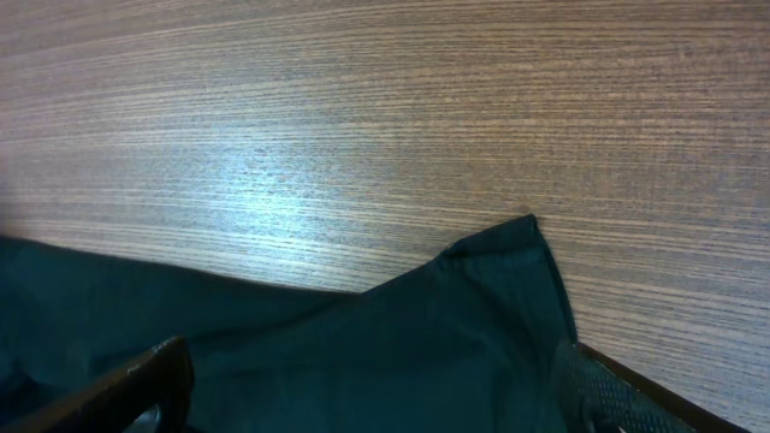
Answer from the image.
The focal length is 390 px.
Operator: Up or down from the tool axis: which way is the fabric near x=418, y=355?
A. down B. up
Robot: A. down
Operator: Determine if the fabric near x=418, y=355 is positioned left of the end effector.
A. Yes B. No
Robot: B. No
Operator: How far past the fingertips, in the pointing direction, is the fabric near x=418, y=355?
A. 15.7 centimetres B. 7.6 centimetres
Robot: B. 7.6 centimetres
